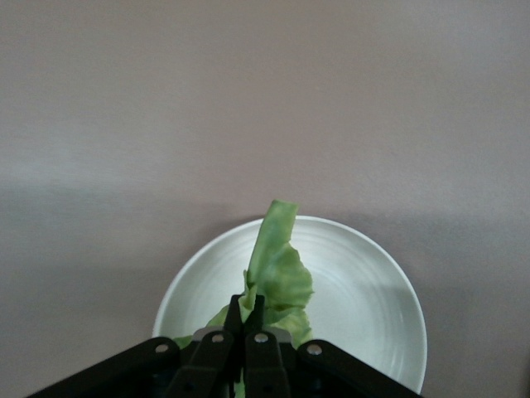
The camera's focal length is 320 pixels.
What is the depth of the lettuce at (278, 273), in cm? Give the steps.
Real span ≈ 3.3 cm
Edge pixels: (243, 273), (309, 274)
Span in pixels = √((309 − 243)² + (274 − 273)²) = 66 px
Distance from the camera = focal length × real span ÷ span in pixels = 320 × 3.3 ÷ 66 = 16.0 cm
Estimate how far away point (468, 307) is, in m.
0.263
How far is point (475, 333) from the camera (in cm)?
26.3
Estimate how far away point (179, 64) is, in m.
0.252
